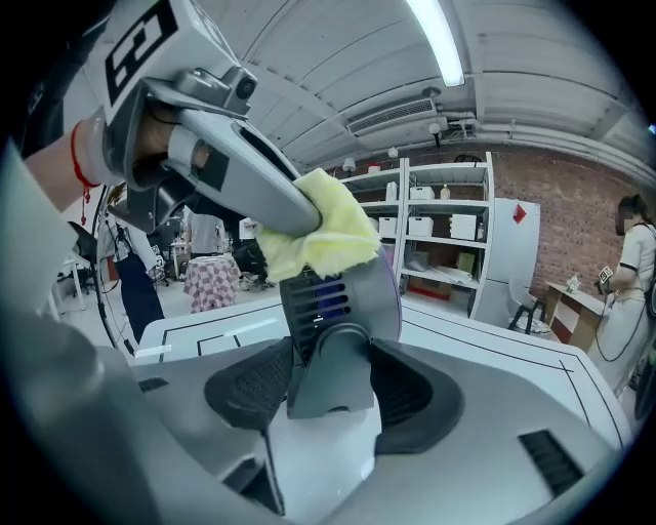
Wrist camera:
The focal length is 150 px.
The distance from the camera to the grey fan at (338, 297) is eleven centimetres.
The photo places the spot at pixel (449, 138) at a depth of one hundred fifty-five centimetres.
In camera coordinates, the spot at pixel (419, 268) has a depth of one hundred seventy-three centimetres.
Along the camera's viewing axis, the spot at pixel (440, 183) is one hundred eighty-three centimetres out.
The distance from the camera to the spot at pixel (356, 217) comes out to eleven centimetres.
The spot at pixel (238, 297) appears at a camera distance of two hundred sixteen centimetres.
